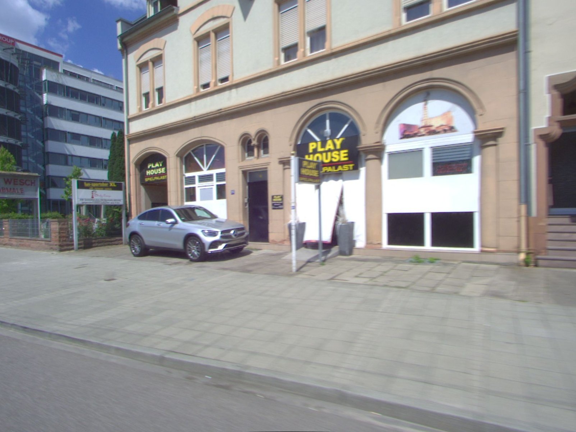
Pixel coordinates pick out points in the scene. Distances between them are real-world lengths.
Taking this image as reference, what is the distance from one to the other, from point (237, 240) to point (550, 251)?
7.69 meters

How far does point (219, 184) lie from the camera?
14042mm

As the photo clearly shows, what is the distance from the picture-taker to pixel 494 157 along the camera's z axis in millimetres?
8081

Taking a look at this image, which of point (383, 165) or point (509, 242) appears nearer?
point (509, 242)

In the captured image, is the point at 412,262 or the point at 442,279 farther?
the point at 412,262

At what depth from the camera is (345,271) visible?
7.85m

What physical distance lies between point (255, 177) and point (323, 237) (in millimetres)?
3931

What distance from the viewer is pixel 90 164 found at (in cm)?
5265

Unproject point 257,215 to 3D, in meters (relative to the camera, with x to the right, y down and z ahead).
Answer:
(-1.10, -0.02, 12.76)

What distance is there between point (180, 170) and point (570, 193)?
516 inches

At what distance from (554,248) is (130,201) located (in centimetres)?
1613

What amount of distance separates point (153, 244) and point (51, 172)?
4652cm

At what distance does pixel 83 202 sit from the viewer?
14940 mm

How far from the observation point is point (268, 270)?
332 inches

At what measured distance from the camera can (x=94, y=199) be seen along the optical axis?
1531cm

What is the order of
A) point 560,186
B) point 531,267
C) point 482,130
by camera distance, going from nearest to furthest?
1. point 531,267
2. point 482,130
3. point 560,186

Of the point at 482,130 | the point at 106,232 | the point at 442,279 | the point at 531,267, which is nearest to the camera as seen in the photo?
the point at 442,279

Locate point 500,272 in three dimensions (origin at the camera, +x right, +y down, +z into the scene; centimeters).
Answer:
(429, 110, 711)

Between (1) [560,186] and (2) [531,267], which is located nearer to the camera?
(2) [531,267]

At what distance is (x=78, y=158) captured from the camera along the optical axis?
5129cm

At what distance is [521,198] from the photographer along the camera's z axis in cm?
777

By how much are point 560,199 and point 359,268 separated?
17.8 ft

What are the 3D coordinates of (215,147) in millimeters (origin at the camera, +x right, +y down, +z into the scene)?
(-2884, -2604, 14056)
